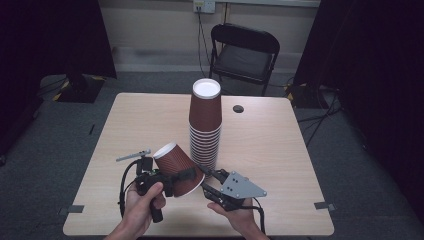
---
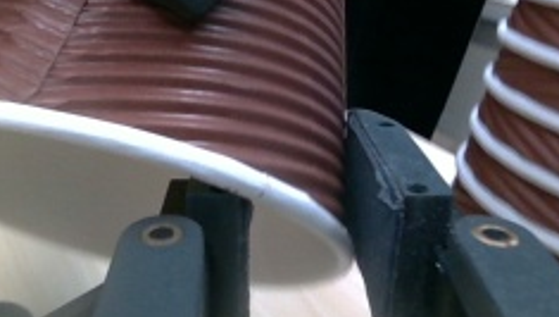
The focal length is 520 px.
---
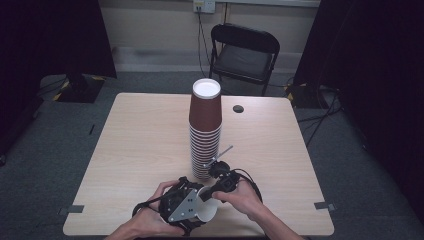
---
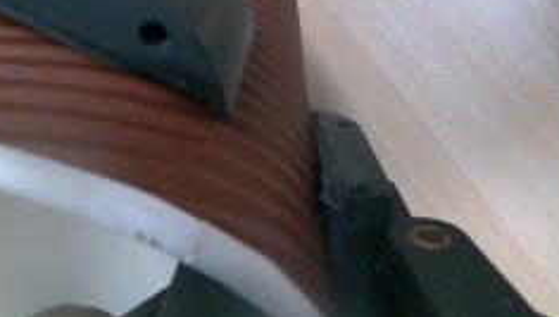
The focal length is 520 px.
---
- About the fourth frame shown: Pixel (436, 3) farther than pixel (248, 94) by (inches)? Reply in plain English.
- From the camera, pixel (436, 3) is more distant than pixel (248, 94) by 3.4 inches.
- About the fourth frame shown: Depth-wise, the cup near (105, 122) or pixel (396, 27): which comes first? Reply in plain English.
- Depth-wise, of the cup near (105, 122) and pixel (396, 27), the nearer is the cup near (105, 122).
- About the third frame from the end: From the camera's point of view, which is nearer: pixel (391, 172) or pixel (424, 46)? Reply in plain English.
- When pixel (391, 172) and pixel (424, 46) are compared by distance to the camera, the closer is pixel (391, 172).
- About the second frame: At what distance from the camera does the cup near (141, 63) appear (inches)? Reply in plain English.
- From where the picture was taken, the cup near (141, 63) is about 3.1 inches away.
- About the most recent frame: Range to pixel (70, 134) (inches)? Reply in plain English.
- From where the picture was taken, pixel (70, 134) is about 2.2 inches away.
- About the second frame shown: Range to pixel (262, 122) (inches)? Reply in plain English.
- Relative to the camera, pixel (262, 122) sits at a depth of 3.2 inches.
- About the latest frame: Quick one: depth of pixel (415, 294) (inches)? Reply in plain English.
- Pixel (415, 294) has a depth from the camera of 2.6 inches.
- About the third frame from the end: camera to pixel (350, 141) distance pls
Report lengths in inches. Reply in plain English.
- Along the camera's viewing axis, pixel (350, 141) is 3.8 inches out.
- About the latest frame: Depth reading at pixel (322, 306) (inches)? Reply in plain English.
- The z-distance from the camera to pixel (322, 306) is 2.8 inches.
